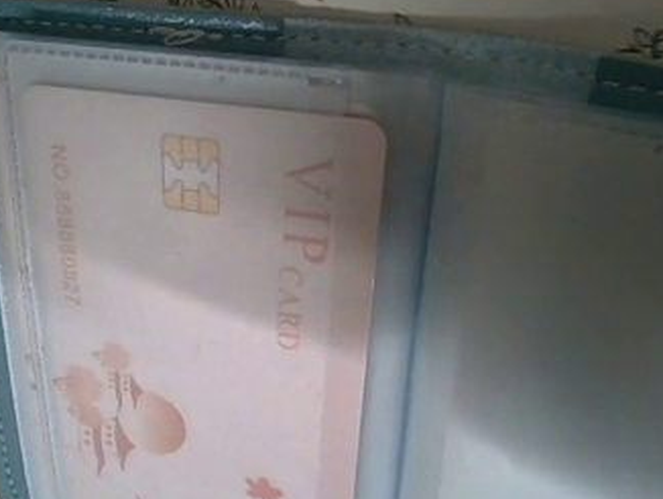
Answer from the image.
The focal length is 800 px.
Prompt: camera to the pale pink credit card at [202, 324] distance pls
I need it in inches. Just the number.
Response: 4.8

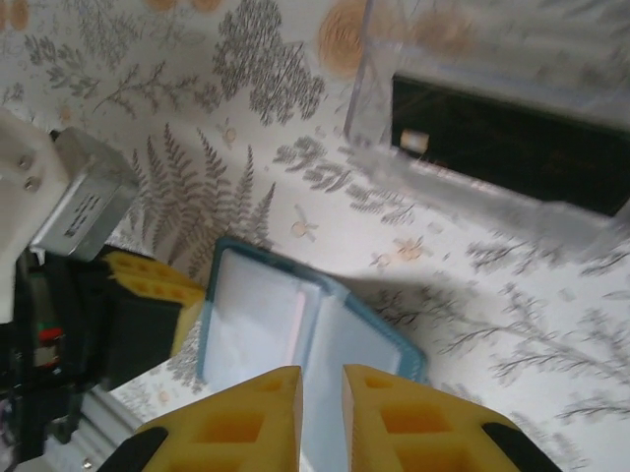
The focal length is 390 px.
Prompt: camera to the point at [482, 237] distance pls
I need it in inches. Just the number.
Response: 6.9

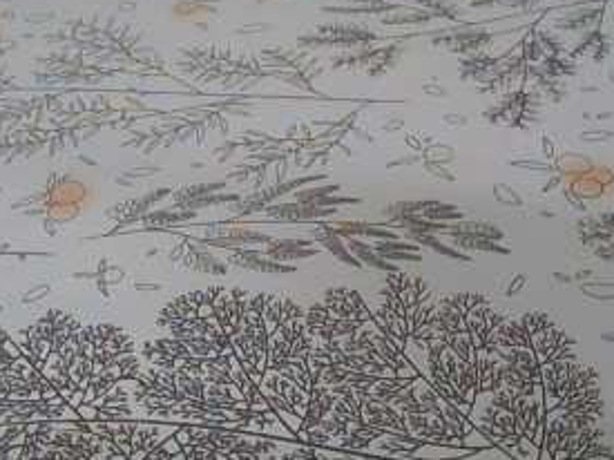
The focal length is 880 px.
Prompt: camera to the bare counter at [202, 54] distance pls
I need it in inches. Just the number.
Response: 11.6

